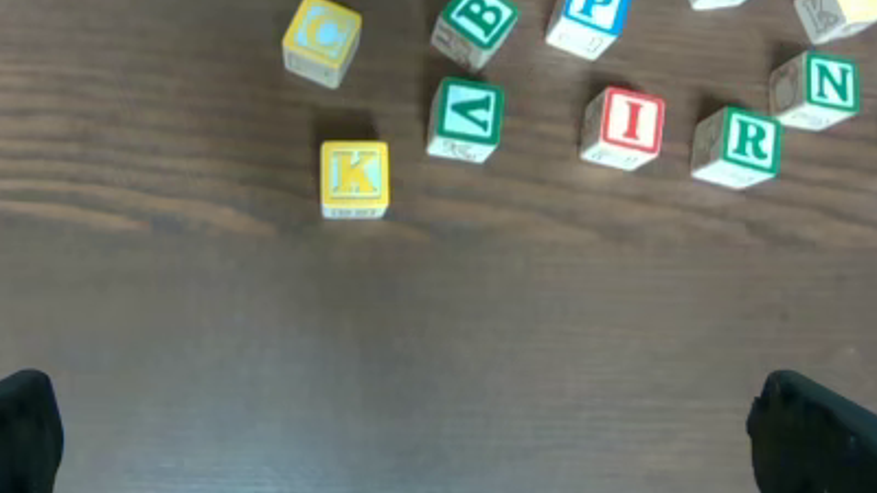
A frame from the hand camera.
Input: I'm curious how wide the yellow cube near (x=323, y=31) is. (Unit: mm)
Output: 32 mm.
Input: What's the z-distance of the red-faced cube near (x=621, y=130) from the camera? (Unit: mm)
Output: 341 mm.
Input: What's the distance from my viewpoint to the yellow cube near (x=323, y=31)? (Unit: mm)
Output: 336 mm.
